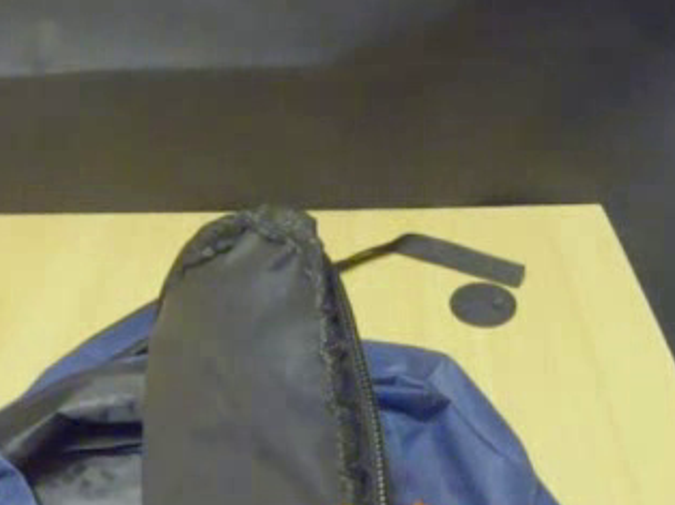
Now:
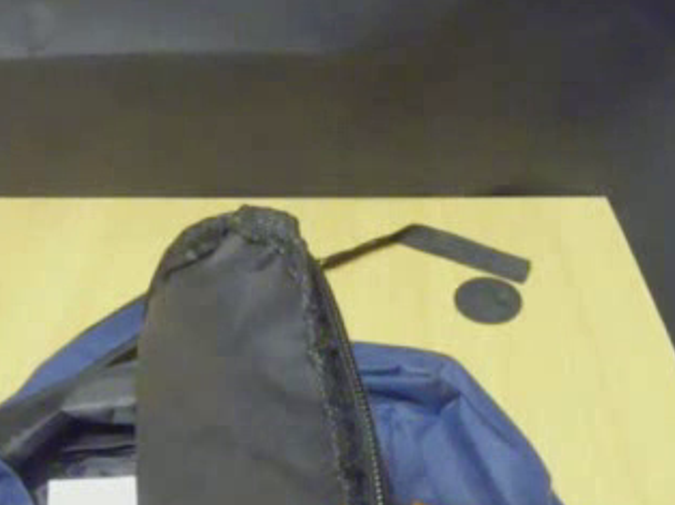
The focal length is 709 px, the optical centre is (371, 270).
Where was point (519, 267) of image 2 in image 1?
[513, 272]
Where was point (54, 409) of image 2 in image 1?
[55, 409]
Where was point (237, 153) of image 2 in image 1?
[235, 166]
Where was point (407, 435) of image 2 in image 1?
[397, 440]
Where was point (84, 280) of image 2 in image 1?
[87, 295]
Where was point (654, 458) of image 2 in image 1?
[651, 460]
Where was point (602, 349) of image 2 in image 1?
[598, 351]
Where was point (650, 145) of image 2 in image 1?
[640, 150]
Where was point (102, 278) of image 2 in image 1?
[104, 293]
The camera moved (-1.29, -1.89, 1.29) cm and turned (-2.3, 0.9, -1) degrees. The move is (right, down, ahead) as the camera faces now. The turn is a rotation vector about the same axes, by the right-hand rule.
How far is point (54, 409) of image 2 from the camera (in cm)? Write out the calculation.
Same point in image 1: (55, 409)
Lens distortion: too large to triangulate
Estimated depth ≈ 43.1 cm
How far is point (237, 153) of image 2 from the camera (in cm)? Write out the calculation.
Same point in image 1: (235, 166)
Lens distortion: too large to triangulate
Estimated depth ≈ 68.2 cm
